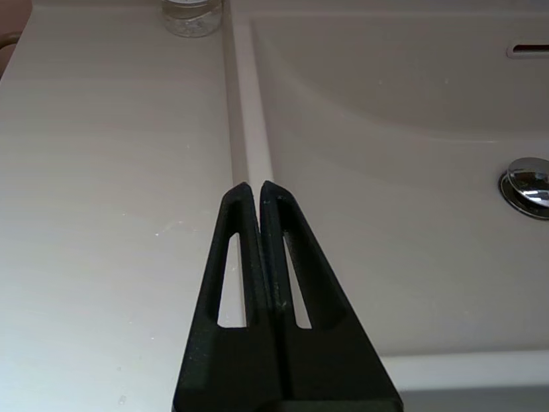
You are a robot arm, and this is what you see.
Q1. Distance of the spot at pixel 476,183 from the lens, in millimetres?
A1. 441 millimetres

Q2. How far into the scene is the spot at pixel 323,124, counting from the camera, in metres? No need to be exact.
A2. 0.44 metres

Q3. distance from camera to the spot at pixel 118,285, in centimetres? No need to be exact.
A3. 27 centimetres

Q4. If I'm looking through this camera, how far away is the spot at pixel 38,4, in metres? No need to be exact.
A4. 0.48 metres

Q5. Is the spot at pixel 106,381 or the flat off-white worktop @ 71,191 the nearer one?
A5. the spot at pixel 106,381

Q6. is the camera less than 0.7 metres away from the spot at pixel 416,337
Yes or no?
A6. yes

